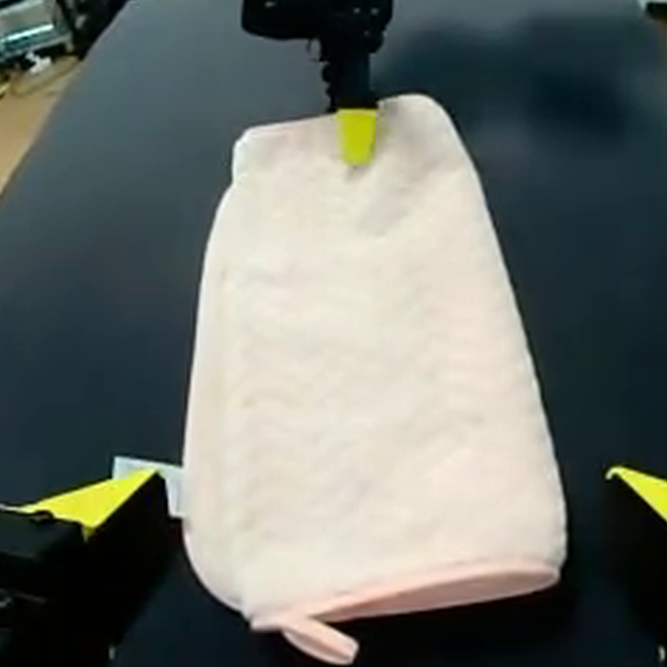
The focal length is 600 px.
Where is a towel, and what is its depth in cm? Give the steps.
Pixel: (365, 374)
Opposite edges: (185, 425), (525, 340)
Size in pixels = √((525 - 185)² + (425 - 340)²) = 350 px
Actual size ≈ 20.5 cm
Distance = focal length × actual size / size in pixels = 600 × 20.5 / 350 = 35.1 cm
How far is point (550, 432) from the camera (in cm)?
31.6
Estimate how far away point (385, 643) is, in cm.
25.3
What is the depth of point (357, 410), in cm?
31.3
